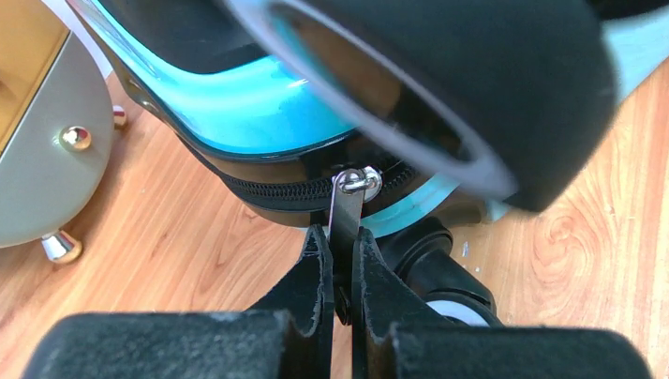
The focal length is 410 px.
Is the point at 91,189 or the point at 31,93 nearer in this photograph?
the point at 31,93

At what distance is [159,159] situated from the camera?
1.270 ft

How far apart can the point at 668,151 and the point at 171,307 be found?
31.9 centimetres

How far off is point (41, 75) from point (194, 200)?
0.17 meters

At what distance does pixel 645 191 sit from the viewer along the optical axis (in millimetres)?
201

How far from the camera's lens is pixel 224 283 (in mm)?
279

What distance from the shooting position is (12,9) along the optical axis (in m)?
0.33

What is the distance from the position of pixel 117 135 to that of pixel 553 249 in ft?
1.41

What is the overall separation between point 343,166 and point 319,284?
0.04m

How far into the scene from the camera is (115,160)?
416 millimetres

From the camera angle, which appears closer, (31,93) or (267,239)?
(267,239)

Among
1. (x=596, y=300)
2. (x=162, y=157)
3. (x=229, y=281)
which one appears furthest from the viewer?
(x=162, y=157)

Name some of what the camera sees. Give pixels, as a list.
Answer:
- wheel (411, 64)

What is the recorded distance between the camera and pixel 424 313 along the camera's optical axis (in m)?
0.08

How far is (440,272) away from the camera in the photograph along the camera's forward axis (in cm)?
16.9

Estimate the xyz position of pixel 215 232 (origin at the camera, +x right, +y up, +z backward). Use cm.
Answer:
(-8.9, -3.2, -30.8)

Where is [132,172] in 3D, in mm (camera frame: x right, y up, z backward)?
(-195, 17, -395)

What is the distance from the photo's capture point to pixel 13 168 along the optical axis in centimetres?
30.3
